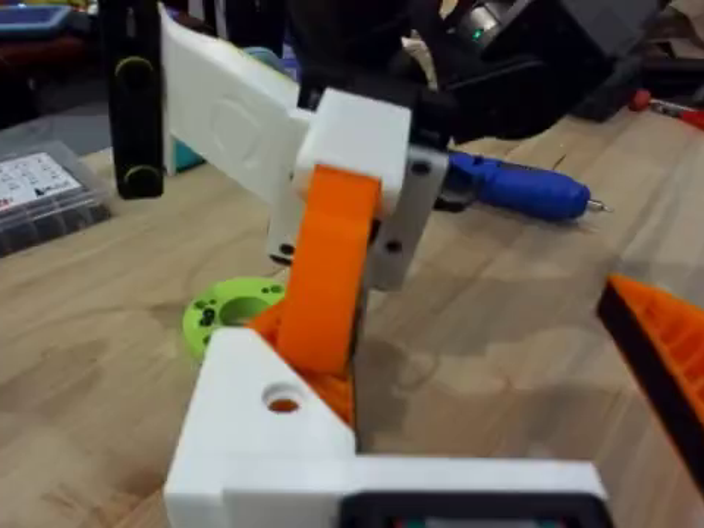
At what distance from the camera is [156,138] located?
0.293 m

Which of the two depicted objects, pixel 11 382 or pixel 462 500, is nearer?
pixel 462 500

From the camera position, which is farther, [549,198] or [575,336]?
[549,198]

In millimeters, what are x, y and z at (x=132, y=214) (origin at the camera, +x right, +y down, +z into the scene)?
(-217, -49, 529)

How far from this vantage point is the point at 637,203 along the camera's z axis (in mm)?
596

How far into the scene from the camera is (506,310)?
440 millimetres

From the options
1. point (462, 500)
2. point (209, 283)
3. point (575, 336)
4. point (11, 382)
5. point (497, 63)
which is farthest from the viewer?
point (209, 283)

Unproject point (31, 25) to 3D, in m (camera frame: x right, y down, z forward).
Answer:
(-0.771, -0.573, 1.287)

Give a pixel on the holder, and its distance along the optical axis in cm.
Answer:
(226,311), 40.0 cm

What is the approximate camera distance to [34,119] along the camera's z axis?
1.515 m

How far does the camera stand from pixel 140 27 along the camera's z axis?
25.7 cm

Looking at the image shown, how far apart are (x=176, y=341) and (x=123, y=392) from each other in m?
0.054

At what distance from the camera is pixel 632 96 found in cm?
82.6

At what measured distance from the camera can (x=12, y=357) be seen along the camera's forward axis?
1.233 ft

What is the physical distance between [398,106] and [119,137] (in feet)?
0.569

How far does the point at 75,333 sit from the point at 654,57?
0.954 meters

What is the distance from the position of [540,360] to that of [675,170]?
41.8cm

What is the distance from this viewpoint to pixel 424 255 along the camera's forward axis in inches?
19.49
